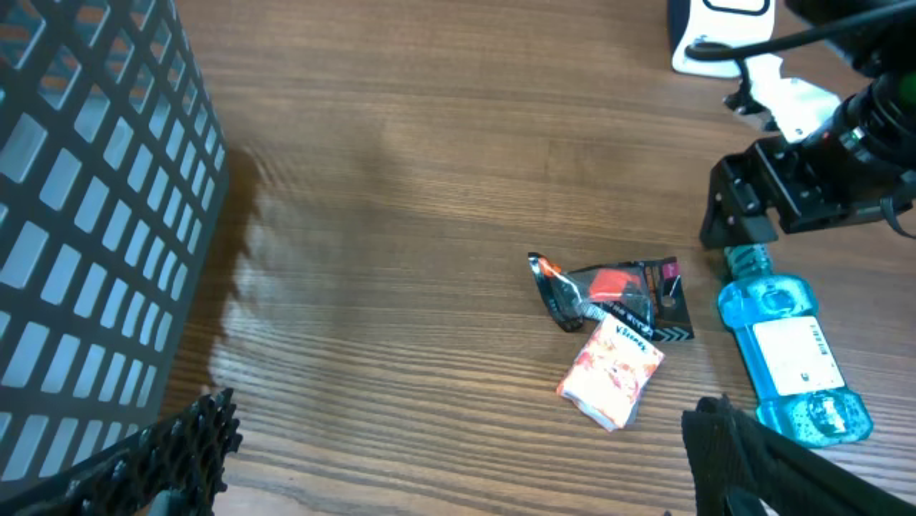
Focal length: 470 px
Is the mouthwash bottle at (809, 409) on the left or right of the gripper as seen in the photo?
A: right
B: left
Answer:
A
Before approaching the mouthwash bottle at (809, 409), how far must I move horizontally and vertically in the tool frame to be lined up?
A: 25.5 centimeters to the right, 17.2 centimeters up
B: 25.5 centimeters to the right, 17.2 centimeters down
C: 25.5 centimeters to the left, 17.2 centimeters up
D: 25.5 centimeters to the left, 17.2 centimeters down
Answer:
B
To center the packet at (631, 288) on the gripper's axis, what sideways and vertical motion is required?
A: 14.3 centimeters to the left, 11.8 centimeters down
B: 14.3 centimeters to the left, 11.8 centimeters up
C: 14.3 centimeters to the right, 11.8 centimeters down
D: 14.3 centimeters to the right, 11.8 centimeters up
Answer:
C
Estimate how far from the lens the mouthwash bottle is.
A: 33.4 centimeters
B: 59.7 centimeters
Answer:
A
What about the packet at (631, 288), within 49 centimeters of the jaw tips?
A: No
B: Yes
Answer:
B
